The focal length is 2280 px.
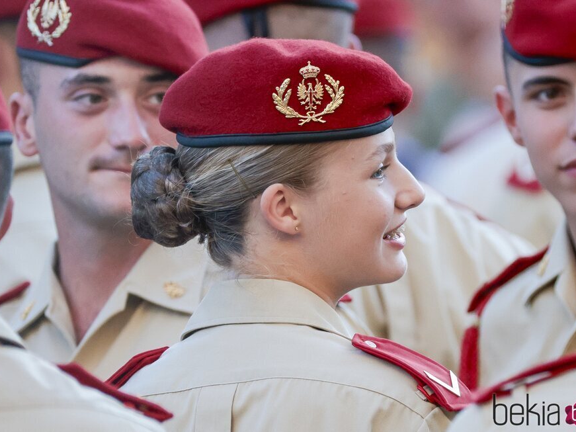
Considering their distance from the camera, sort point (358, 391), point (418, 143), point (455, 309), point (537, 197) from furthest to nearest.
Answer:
point (418, 143), point (537, 197), point (455, 309), point (358, 391)

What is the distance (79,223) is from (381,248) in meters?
2.45

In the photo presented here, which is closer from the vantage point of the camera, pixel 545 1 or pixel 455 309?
pixel 545 1

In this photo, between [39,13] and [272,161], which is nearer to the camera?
[272,161]

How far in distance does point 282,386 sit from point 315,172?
2.06 feet

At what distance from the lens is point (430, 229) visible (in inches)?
338

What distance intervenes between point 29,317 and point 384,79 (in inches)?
101

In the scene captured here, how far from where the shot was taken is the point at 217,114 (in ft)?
17.1

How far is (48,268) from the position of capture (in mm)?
7729

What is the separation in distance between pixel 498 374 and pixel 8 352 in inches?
147

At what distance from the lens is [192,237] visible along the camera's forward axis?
5586 mm

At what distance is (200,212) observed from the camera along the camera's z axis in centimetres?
540

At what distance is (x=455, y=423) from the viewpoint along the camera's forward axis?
3.91m

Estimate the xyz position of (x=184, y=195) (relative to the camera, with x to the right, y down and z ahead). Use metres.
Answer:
(-0.24, -0.05, 5.34)

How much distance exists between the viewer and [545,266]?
7334mm

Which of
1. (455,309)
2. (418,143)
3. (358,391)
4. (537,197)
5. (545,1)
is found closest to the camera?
(358,391)

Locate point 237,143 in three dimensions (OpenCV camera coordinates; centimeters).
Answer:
(-11, -16, 516)

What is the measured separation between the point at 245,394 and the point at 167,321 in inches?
89.4

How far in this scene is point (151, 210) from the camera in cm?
550

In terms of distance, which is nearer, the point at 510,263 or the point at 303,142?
the point at 303,142

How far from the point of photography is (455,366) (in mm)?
8111

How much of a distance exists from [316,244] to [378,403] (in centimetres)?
65

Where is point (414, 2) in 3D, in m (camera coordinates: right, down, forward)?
(0.99, -1.67, 17.81)
